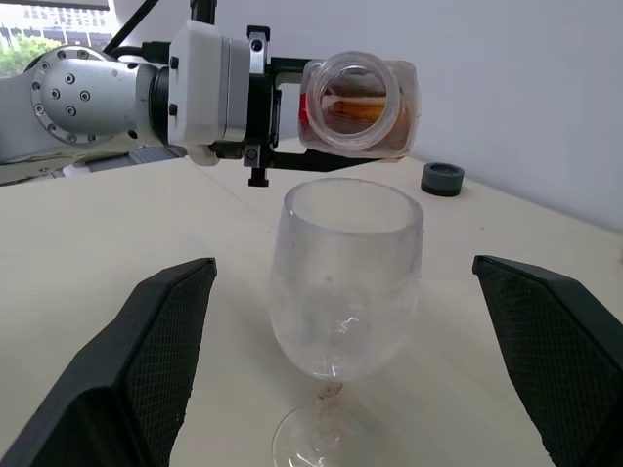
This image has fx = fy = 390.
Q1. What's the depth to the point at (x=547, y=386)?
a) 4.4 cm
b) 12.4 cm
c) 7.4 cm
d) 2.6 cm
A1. c) 7.4 cm

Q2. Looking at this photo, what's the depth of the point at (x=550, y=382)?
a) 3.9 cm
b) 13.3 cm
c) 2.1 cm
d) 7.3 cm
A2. d) 7.3 cm

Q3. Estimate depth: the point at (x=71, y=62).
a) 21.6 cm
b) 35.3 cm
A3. a) 21.6 cm

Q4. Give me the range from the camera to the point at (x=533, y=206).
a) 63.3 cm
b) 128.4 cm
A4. a) 63.3 cm

